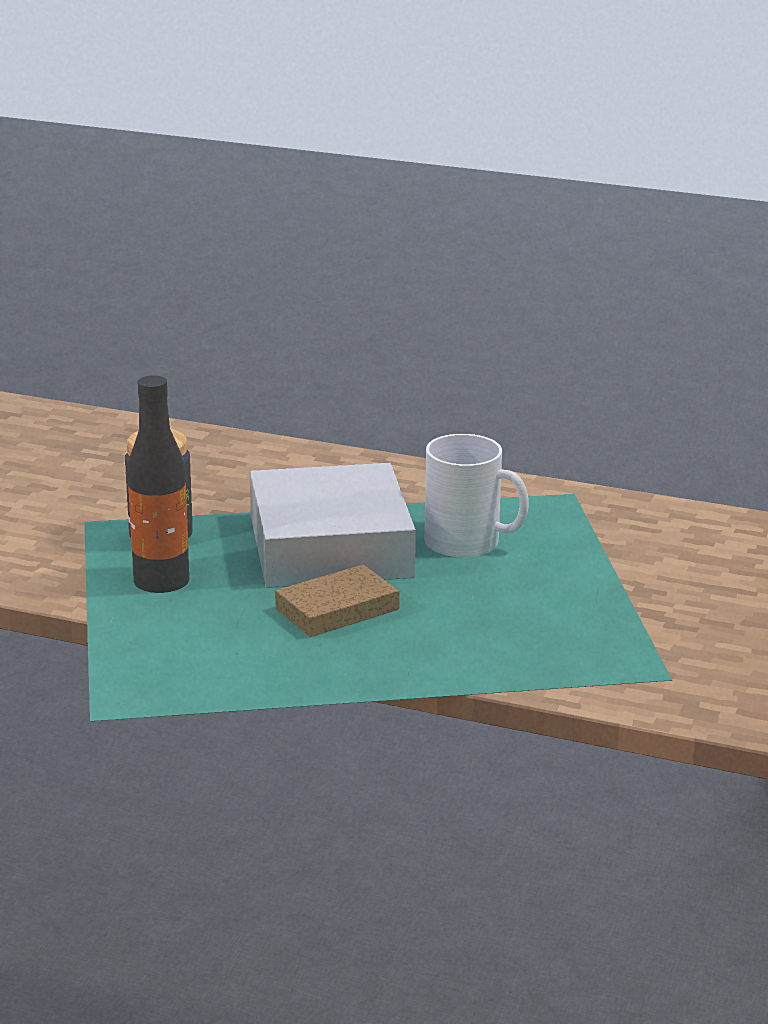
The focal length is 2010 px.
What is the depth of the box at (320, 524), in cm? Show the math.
Real size ≈ 17.5 cm
Endpoints: (253, 529), (411, 519)
Size in pixels = sqrt((411 - 253)^2 + (529 - 519)^2) = 158 px
Depth = focal length * real size / size in pixels = 2010 * 17.5 / 158 = 222.6 cm
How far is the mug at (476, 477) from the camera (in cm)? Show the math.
Real size ≈ 13.5 cm
Endpoints: (475, 555), (478, 435)
Size in pixels = sqrt((478 - 475)^2 + (555 - 435)^2) = 120 px
Depth = focal length * real size / size in pixels = 2010 * 13.5 / 120 = 226.1 cm
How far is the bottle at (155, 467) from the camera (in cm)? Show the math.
Real size ≈ 23.6 cm
Endpoints: (151, 376), (162, 592)
Size in pixels = sqrt((162 - 151)^2 + (592 - 376)^2) = 216 px
Depth = focal length * real size / size in pixels = 2010 * 23.6 / 216 = 219.6 cm
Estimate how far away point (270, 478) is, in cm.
225.4
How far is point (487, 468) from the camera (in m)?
2.176
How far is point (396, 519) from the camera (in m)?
2.165
